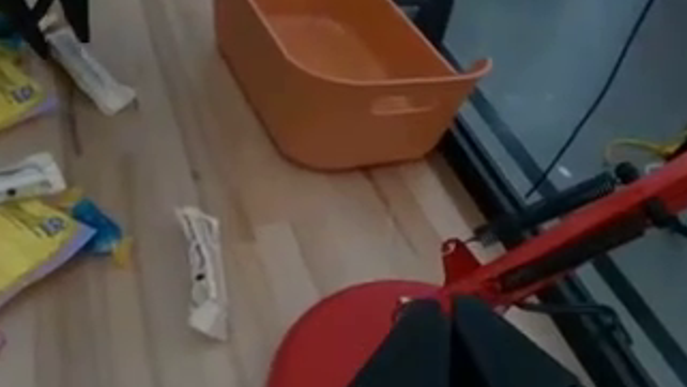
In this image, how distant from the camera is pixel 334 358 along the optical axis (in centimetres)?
31.4

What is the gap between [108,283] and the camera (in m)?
0.348

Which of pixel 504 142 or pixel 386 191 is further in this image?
pixel 504 142

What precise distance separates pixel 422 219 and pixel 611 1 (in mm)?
3099

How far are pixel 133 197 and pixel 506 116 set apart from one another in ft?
6.349

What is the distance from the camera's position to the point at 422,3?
2.049 ft

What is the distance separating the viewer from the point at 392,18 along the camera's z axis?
1.753 feet

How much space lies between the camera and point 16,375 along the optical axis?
0.302m

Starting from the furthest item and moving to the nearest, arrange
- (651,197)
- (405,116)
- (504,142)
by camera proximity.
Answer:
(504,142) > (405,116) > (651,197)

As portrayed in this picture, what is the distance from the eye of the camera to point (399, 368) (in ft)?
0.259

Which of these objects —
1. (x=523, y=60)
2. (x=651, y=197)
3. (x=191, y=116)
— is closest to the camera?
(x=651, y=197)

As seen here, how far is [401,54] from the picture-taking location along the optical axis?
523 mm

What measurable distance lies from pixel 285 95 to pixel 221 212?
79 mm

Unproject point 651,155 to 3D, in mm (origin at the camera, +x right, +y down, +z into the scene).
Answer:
(997, -124, 2219)

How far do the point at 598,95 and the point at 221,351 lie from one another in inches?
93.16

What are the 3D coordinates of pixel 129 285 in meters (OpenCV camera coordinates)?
(-0.107, 0.046, 0.352)

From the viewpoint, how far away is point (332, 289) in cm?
38.0

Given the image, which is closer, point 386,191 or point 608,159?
point 386,191

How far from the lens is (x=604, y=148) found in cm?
219.5

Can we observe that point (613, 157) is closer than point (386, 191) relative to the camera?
No

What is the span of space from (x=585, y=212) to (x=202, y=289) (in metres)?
0.189

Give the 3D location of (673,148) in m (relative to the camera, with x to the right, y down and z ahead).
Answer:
(1.095, -0.149, 2.275)

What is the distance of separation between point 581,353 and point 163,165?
0.872ft
